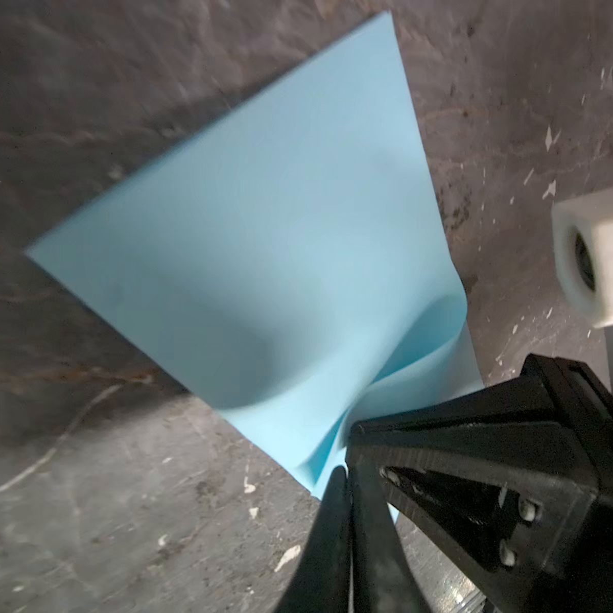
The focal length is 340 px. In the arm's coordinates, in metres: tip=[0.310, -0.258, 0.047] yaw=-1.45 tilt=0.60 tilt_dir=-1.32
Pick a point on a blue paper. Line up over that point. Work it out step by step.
Blue paper: pixel (263, 262)
Where the gripper would land: (293, 412)
Gap right in the picture ≈ -0.007 m
Gap up in the picture ≈ 0.053 m
Picture right, in the arm's axes = (cos(yaw), sin(yaw)) = (cos(-1.45), sin(-1.45)) = (0.121, -0.993)
Picture up, in the arm's axes = (-sin(yaw), cos(yaw)) = (0.993, 0.121)
Move = gap right × picture right + gap up × picture up = -0.007 × (0.121, -0.993) + 0.053 × (0.993, 0.121) = (0.052, 0.013) m
Goal = tip + move = (0.310, -0.258) + (0.052, 0.013) = (0.362, -0.245) m
Distance to move = √(0.052² + 0.013²) = 0.054 m
Lined up before the move (within 0.02 m)? 0.054 ≥ 0.02, so no
